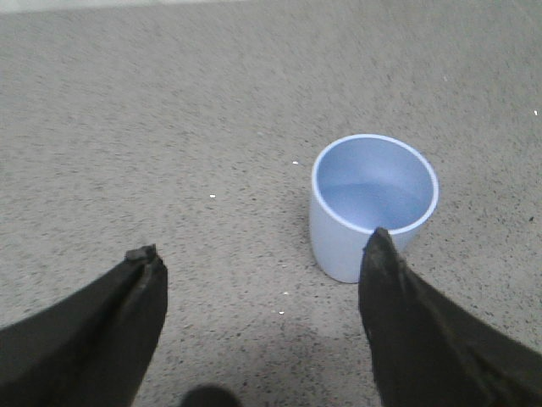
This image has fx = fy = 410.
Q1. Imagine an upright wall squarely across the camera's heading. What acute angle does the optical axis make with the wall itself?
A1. ~33°.

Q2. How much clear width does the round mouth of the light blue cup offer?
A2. ~72 millimeters.

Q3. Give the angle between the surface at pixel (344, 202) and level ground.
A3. ~83°.

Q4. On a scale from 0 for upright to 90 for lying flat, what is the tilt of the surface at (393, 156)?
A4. ~7°.

